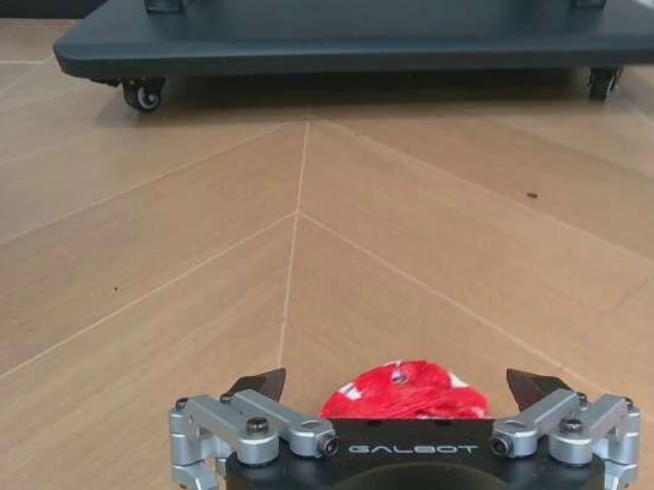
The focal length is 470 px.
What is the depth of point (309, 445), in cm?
12.2
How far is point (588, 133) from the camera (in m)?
0.531
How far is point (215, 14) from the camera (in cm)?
55.8
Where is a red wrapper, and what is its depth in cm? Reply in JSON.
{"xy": [404, 392], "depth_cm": 24.0}
